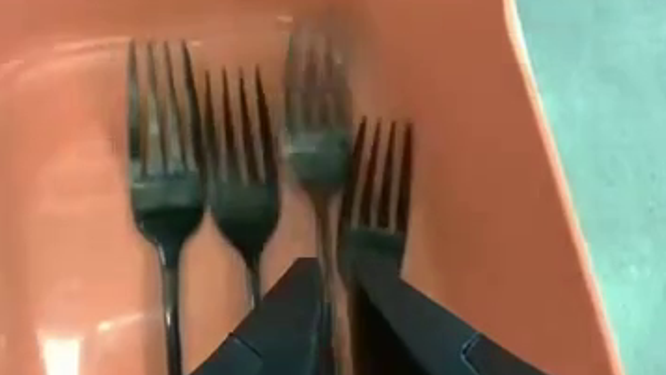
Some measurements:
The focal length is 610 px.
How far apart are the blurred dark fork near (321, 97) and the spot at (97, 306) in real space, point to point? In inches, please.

4.0

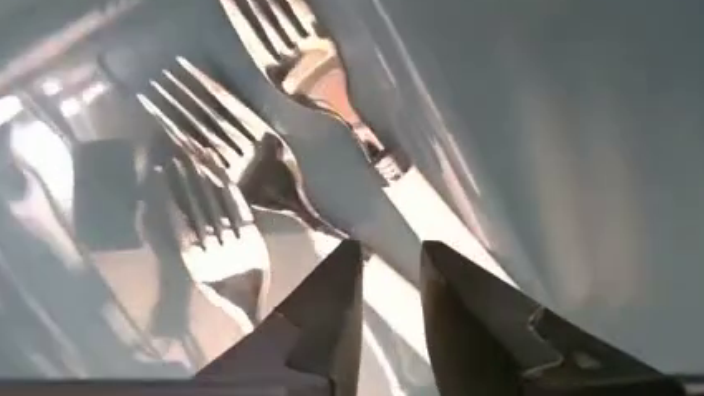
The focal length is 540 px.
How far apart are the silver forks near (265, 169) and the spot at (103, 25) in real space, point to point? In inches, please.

2.5

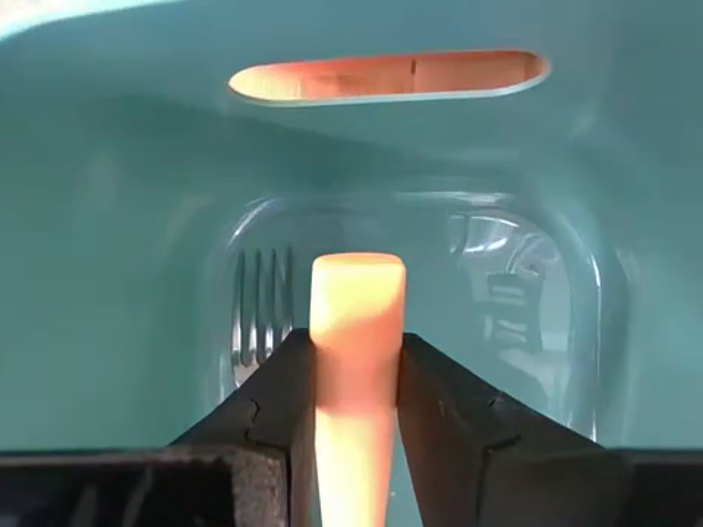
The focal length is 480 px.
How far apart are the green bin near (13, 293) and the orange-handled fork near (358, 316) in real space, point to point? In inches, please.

3.0

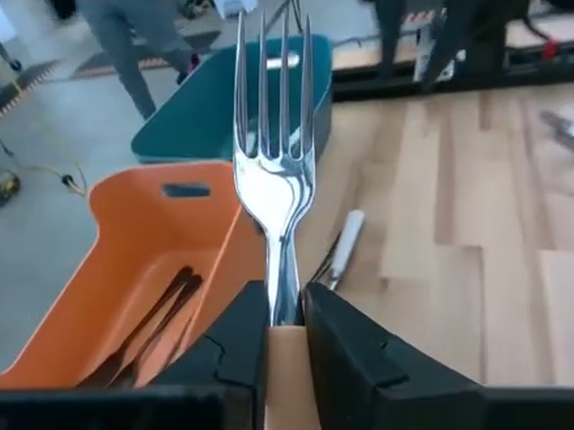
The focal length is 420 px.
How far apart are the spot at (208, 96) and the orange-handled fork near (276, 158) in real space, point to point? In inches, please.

20.3

